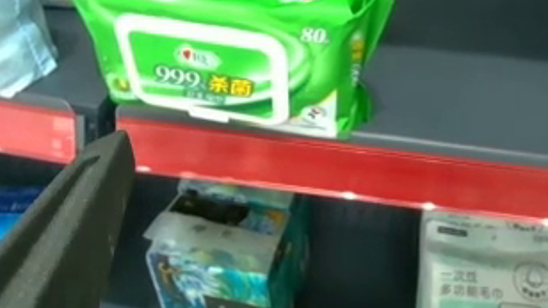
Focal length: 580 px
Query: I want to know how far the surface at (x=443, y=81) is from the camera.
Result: 18.2 in
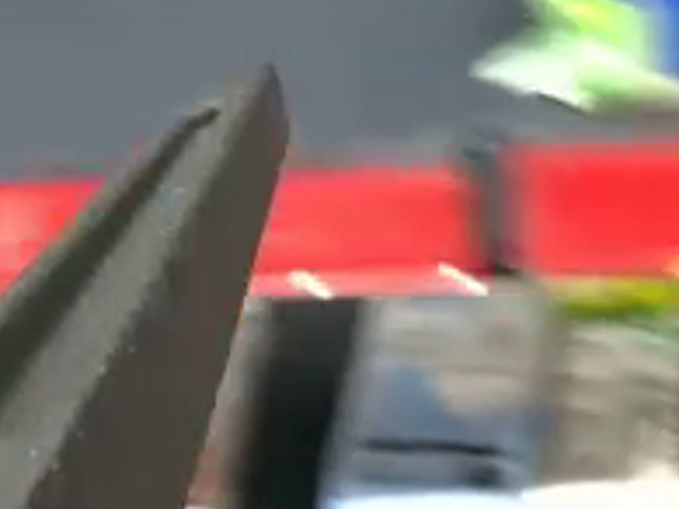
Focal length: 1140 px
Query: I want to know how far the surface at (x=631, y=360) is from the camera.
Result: 27.4 in
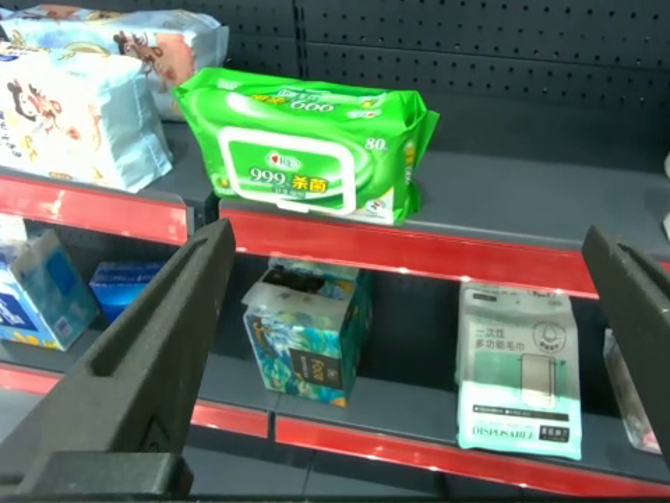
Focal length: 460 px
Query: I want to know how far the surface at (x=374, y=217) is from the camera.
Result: 15.8 in
